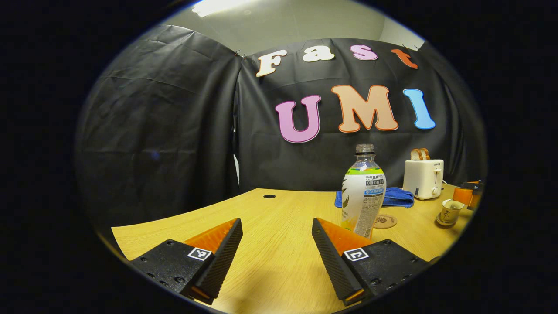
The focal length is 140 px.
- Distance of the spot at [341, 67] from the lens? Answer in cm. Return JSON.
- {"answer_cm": 67.1}
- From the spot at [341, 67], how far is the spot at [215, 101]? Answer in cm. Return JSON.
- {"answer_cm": 87.8}
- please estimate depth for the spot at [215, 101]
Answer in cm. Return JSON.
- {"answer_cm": 75.6}
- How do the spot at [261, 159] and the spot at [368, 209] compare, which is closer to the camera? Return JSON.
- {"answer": "spot at [368, 209]"}
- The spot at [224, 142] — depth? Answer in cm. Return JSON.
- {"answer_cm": 78.6}
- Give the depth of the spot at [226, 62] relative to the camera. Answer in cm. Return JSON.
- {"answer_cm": 81.9}
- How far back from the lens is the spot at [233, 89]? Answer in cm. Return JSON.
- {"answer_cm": 88.1}
